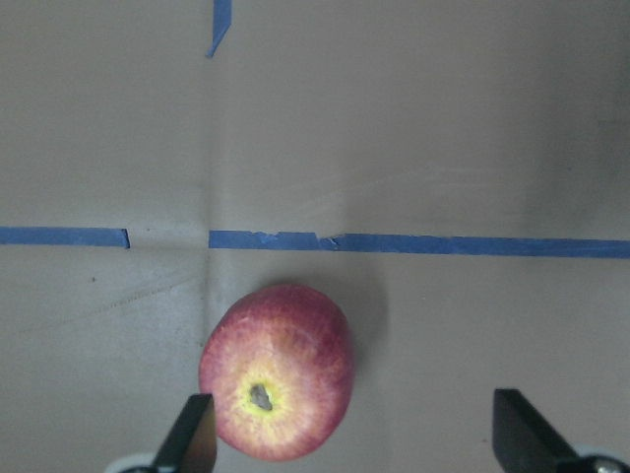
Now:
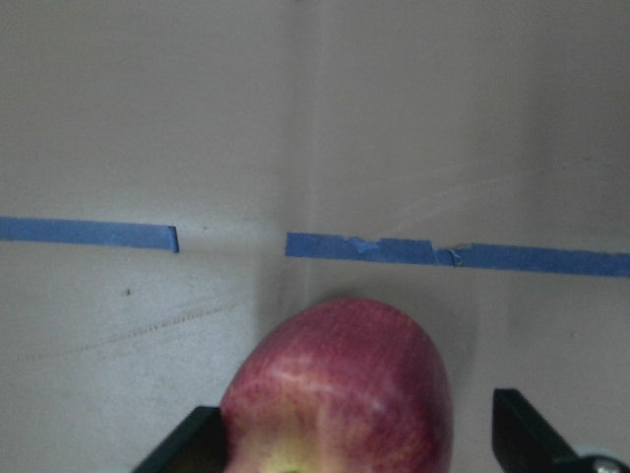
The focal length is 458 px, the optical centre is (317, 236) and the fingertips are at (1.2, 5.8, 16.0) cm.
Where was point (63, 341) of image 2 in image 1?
[45, 318]
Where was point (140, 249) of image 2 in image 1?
[101, 247]
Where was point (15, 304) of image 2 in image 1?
[9, 292]
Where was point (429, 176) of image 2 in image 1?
[312, 185]
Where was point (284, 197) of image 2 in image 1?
[206, 204]
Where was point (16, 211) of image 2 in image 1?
[7, 222]
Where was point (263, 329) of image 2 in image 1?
[195, 303]
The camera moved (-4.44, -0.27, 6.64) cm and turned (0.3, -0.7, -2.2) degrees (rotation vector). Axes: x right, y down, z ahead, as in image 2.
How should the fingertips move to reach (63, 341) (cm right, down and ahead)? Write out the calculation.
In image 1: (45, 318)
Lens distortion: small
With the camera's turn undone = (45, 318) rotated by (-0.3, 0.7, 2.2) degrees = (49, 310)
Parallax in y = 310 - 341 = -31 px
Pixels from centre = 310 - 236 = 74 px
Depth = (focal length × move down - pixels from centre × move ahead) / parallax = (458 × (-0.27) - 74 × 6.64) / (-31) = (-123.66 - 491.36) / (-31) = -615.02 / (-31) = 19.8 cm
Right of the camera = (x - centre x) × depth / focal length = (63 - 317) × 19.8 / 458 = -11.0 cm
Down from the camera = (y - centre y) × depth / focal length = (341 - 236) × 19.8 / 458 = 4.5 cm
Offset = (right, down, depth) - fingertips = (-11.0, 4.5, 19.8) - (1.2, 5.8, 16.0) = (-12.2, -1.3, 3.8) cm
Between the fingers? no
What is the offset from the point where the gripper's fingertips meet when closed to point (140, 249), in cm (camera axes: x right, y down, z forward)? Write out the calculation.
In image 1: (101, 247)
Lens distortion: small
With the camera's turn undone = (101, 247) rotated by (-0.3, 0.7, 2.2) degrees = (107, 241)
Parallax in x = 107 - 140 = -33 px
Pixels from centre = 107 - 317 = -210 px
Depth = (focal length × move right - pixels from centre × move ahead) / parallax = (458 × (-4.44) - (-210) × 6.64) / (-33) = (-2033.52 - (-1394.4)) / (-33) = -639.12 / (-33) = 19.4 cm
Right of the camera = (x - centre x) × depth / focal length = (140 - 317) × 19.4 / 458 = -7.5 cm
Down from the camera = (y - centre y) × depth / focal length = (249 - 236) × 19.4 / 458 = 0.6 cm
Offset = (right, down, depth) - fingertips = (-7.5, 0.6, 19.4) - (1.2, 5.8, 16.0) = (-8.7, -5.2, 3.4) cm
Between the fingers? no
